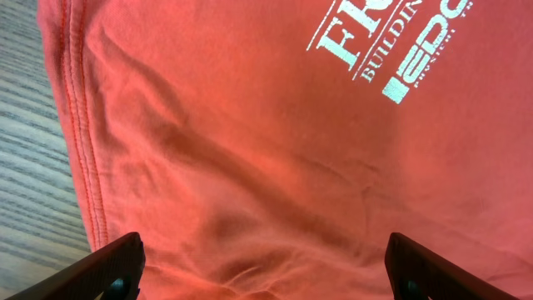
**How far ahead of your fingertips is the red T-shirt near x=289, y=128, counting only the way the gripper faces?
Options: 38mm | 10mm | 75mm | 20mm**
75mm

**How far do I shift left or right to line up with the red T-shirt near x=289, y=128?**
right 13mm

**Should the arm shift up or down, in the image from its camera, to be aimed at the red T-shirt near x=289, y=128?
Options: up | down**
up

